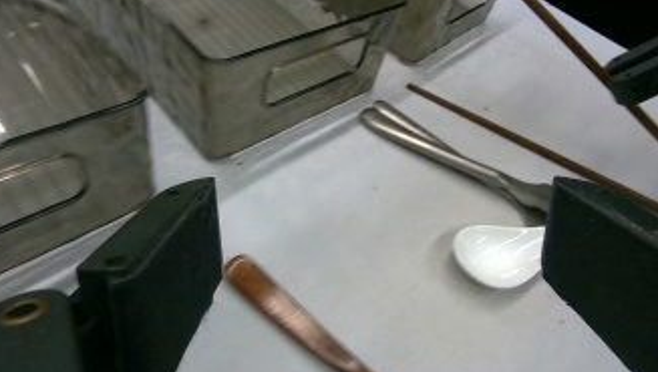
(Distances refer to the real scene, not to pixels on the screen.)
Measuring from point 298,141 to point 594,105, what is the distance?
294 mm

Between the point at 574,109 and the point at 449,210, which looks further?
the point at 574,109

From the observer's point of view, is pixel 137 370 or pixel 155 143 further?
pixel 155 143

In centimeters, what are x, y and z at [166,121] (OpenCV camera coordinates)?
(-10.4, -4.1, 28.2)

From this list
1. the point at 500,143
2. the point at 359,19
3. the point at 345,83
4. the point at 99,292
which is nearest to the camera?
the point at 99,292

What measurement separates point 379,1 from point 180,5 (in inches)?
6.65

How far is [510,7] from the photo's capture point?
488 millimetres

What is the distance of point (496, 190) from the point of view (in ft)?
0.982

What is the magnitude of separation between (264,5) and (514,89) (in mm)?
236

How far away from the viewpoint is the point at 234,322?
0.214 metres

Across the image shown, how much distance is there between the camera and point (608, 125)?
0.382 metres

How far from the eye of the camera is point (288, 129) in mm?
299

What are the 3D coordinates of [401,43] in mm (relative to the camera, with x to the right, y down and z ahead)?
(62, -122, 365)

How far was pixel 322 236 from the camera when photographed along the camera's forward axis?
253 mm

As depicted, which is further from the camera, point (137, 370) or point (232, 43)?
point (232, 43)

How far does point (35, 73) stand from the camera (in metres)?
0.279

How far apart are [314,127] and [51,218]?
0.165 meters

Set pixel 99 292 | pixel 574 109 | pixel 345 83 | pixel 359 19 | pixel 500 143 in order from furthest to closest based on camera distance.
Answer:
pixel 574 109 → pixel 500 143 → pixel 345 83 → pixel 359 19 → pixel 99 292

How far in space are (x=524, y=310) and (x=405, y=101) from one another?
0.176m

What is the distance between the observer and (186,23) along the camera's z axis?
0.346 meters

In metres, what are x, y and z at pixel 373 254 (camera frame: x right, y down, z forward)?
(0.026, 0.039, 0.252)

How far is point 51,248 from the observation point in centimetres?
21.1

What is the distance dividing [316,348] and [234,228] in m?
0.080
